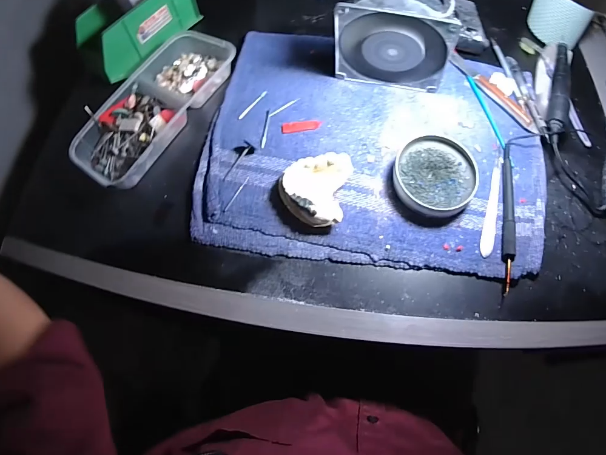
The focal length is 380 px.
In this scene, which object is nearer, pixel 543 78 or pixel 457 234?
pixel 457 234

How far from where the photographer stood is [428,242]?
334 millimetres

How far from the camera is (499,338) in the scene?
299 mm

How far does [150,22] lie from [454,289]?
0.48 m

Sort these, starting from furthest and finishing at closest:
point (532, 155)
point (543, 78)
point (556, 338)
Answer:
point (543, 78) → point (532, 155) → point (556, 338)

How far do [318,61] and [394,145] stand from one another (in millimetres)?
145

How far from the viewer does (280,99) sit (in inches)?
15.87

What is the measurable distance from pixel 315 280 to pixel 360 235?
0.06 m

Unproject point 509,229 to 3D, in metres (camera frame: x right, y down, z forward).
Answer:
(0.199, 0.006, 0.321)

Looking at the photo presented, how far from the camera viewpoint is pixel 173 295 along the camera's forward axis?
33.3 cm

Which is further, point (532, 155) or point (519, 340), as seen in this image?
point (532, 155)

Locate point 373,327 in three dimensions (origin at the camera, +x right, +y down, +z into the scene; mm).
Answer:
(61, 87, 314)

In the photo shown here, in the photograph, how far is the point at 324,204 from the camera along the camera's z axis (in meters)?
0.34

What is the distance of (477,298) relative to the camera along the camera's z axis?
31.5 centimetres

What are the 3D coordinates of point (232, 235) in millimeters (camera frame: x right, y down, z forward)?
(-67, 8, 349)

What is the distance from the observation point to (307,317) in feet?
1.05

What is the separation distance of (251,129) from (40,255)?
11.47 inches

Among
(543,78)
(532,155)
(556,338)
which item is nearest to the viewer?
(556,338)

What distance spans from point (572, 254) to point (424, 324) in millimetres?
183

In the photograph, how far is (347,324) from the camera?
315mm

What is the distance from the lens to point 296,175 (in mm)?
347

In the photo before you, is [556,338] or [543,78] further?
[543,78]

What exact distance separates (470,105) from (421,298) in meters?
0.23
